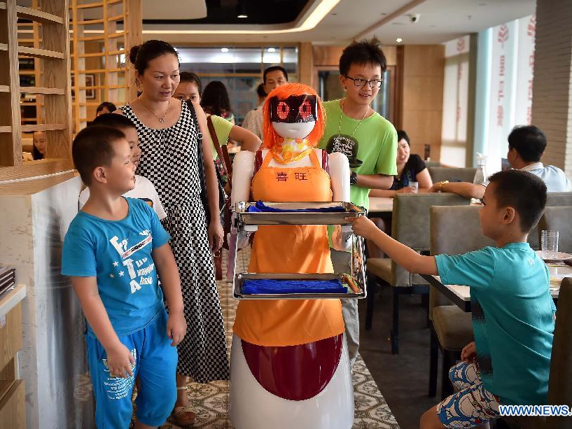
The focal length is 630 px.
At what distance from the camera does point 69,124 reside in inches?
104

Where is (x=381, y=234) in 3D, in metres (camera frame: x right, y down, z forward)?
(0.28, 0.06, 1.86)

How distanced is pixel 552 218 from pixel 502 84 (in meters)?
8.10

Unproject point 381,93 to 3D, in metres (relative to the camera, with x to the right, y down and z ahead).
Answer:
(2.26, -2.86, 14.93)

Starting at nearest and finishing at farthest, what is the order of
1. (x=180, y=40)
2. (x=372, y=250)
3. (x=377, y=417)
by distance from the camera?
(x=377, y=417), (x=372, y=250), (x=180, y=40)

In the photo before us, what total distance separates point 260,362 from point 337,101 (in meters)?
1.27

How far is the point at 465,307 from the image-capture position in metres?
2.14

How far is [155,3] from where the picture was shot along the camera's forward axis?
31.3ft

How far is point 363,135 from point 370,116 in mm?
99

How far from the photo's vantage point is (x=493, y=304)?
1.89 metres

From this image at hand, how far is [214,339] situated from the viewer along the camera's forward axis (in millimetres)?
2504

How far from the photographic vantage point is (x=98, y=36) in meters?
5.62

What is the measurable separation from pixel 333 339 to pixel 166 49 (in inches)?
46.3

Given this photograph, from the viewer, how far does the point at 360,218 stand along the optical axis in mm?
1834

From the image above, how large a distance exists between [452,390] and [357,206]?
4.38 ft

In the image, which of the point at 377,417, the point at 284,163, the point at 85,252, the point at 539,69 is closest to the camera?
the point at 85,252

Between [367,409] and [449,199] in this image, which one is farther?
[449,199]

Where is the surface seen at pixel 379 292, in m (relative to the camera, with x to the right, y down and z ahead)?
(0.72, 0.60, 4.87)

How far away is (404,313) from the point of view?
14.5 feet

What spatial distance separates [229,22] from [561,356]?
40.2 feet

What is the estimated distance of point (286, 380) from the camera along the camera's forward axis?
83.0 inches

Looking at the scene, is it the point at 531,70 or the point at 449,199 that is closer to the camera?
the point at 449,199

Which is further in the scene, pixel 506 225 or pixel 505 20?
pixel 505 20
